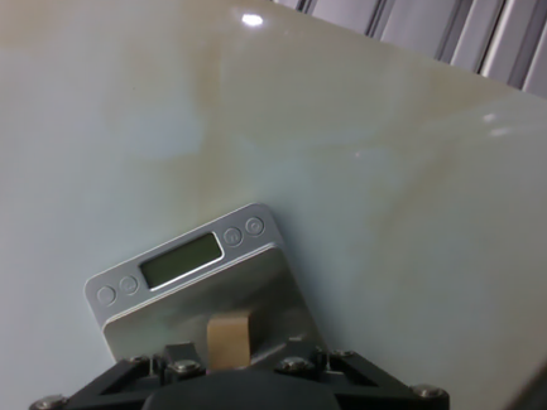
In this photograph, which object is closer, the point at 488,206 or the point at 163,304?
the point at 163,304

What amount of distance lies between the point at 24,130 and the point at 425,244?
0.730ft

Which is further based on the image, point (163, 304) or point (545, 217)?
point (545, 217)

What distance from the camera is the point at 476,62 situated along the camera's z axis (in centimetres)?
31.1

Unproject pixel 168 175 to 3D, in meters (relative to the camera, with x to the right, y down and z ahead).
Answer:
(-0.056, -0.016, 0.304)

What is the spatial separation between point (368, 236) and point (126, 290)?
129 mm

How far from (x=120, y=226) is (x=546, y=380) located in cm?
23.7

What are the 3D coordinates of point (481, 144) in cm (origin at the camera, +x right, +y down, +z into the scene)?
(11.1, -3.2, 30.8)

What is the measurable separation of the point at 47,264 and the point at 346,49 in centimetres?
19.7

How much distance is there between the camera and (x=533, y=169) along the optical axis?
0.309 m

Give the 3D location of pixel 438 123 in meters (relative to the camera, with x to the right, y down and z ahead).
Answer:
(0.088, -0.044, 0.308)

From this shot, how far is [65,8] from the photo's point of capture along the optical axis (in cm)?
30.5

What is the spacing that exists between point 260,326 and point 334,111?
0.119m

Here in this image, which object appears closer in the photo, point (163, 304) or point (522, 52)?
point (163, 304)

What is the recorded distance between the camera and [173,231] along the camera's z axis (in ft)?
0.994

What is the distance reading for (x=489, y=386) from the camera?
305 millimetres

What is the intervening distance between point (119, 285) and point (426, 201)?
16.7 centimetres

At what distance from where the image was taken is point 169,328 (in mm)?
286

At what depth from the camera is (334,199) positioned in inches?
12.04

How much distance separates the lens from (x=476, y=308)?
30.6 cm

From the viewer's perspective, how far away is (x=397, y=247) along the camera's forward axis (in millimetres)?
306
